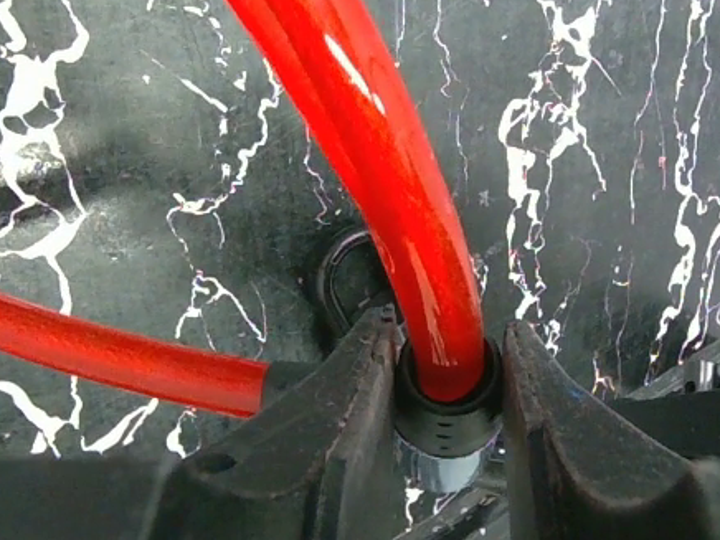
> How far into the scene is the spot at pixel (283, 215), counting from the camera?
Approximately 10.3 in.
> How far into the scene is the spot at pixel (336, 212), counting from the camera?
Approximately 10.8 in.
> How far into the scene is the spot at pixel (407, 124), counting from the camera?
Approximately 3.8 in.
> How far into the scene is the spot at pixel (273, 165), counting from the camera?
Approximately 10.0 in.
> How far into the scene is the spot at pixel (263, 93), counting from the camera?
Approximately 9.5 in.
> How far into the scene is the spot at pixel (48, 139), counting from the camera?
Approximately 8.4 in.
